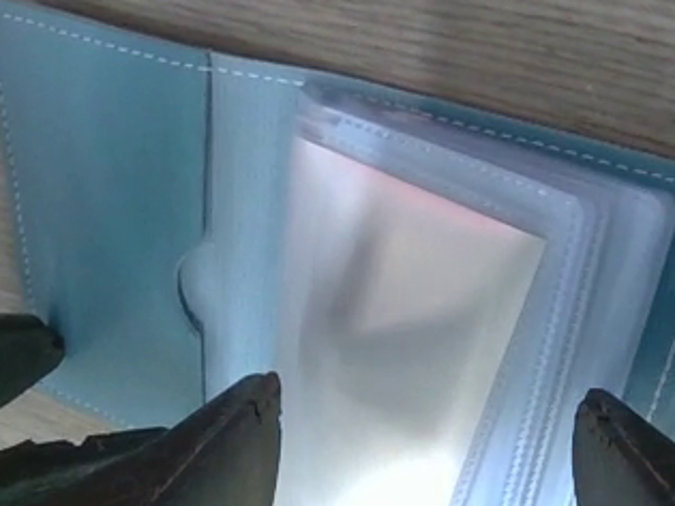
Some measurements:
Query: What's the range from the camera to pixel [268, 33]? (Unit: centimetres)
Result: around 16.7cm
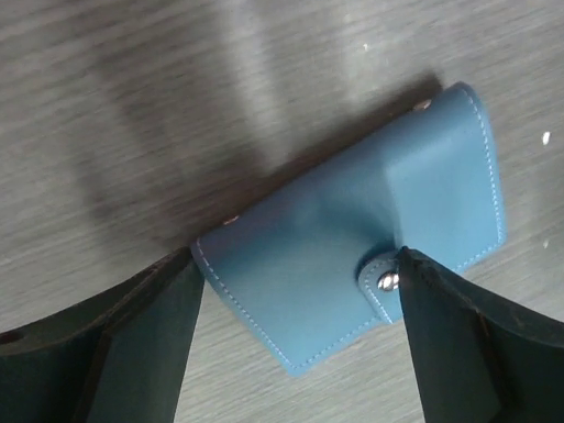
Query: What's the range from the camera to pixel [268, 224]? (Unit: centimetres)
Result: around 14.0cm
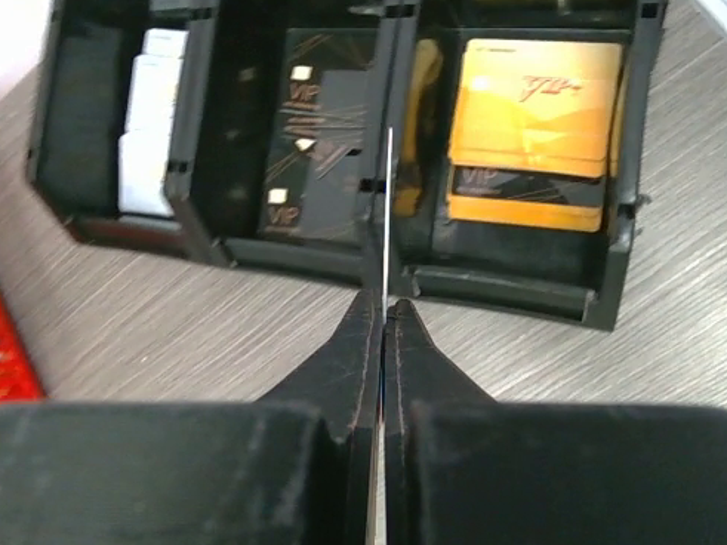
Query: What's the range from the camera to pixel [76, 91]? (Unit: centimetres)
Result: around 39.0cm
